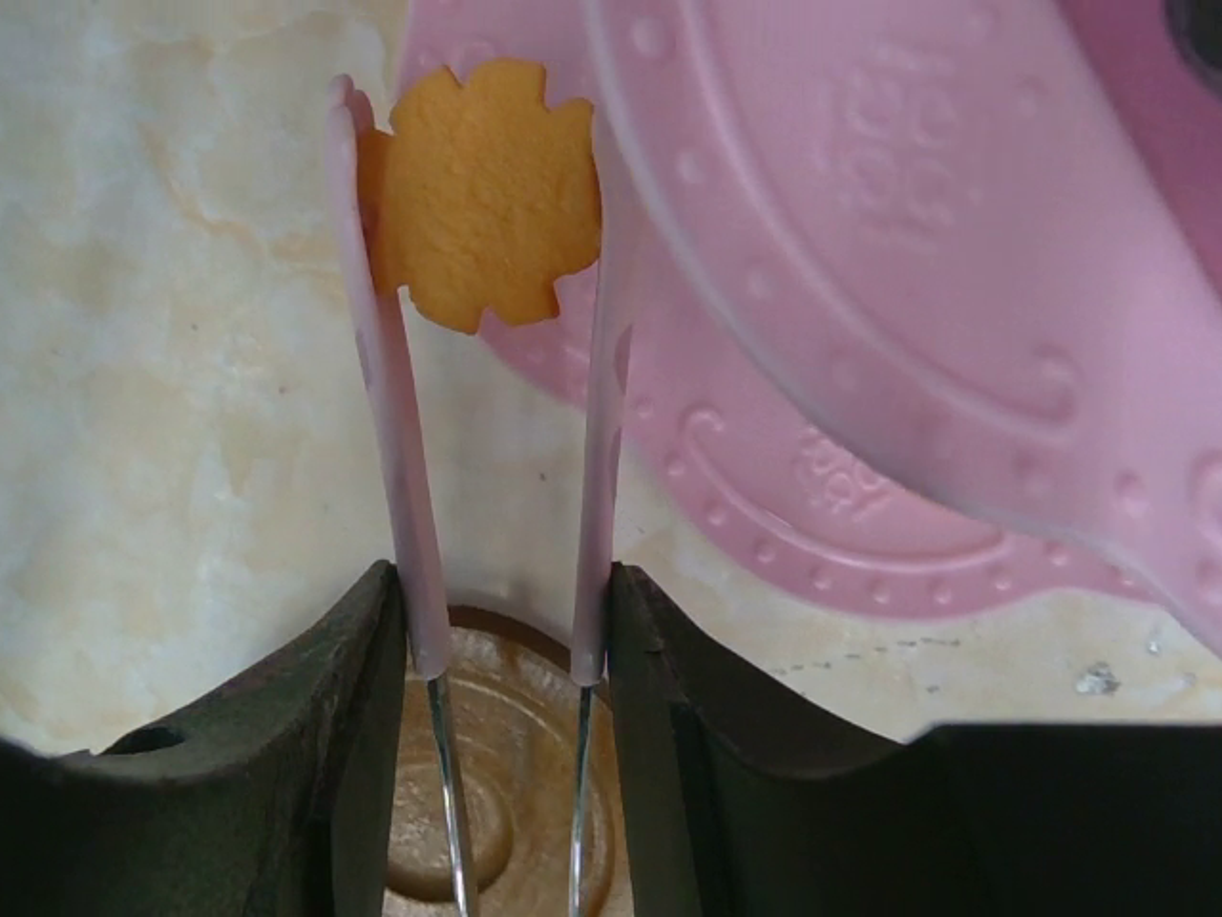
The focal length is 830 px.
the yellow biscuit-like cake - width: 1.3 inches.
Distance (the yellow biscuit-like cake @ (x=480, y=190), the scalloped pink stand @ (x=844, y=167)): 2.3 inches.
the yellow biscuit-like cake depth value: 4.5 inches.
